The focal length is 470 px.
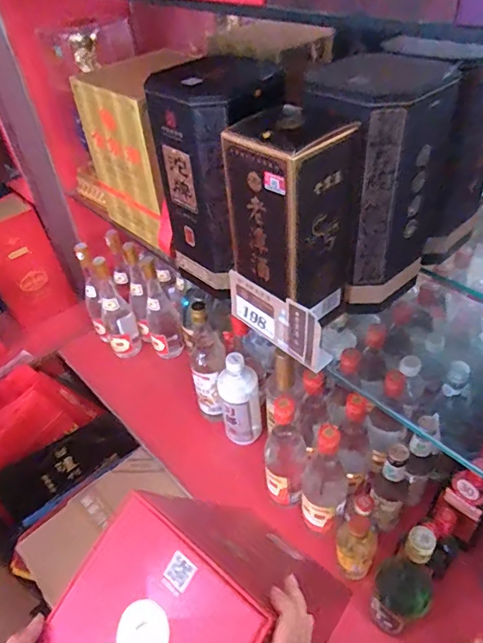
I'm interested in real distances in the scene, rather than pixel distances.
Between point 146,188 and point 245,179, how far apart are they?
0.970 ft

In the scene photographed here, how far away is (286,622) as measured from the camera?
12.38 inches

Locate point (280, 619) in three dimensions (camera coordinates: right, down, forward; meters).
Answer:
(0.026, 0.199, 0.316)

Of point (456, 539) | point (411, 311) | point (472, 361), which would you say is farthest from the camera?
point (411, 311)

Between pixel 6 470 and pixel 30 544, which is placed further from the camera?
pixel 6 470

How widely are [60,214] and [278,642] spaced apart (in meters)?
1.11

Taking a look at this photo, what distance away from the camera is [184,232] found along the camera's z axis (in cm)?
67.3

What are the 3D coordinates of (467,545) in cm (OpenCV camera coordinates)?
(35.6, 35.2, 74.6)

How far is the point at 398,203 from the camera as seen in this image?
0.56 meters

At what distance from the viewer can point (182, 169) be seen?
602 mm

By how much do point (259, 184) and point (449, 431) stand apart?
56.6 cm

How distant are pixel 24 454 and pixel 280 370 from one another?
60.3cm

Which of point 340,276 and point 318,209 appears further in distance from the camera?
point 340,276

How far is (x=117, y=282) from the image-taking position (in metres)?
1.16

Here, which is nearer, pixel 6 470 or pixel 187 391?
pixel 6 470

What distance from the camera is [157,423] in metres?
1.27

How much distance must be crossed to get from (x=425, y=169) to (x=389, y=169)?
6.2 cm

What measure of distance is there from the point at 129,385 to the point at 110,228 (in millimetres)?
409

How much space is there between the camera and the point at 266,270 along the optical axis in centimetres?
56.4

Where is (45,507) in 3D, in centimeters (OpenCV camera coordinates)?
(-42.3, 40.4, 102.7)

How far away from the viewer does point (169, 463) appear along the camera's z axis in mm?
1275

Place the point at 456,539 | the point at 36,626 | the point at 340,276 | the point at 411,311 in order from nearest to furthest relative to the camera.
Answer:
the point at 36,626 → the point at 340,276 → the point at 456,539 → the point at 411,311

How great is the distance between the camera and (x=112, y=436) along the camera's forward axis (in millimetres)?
1112
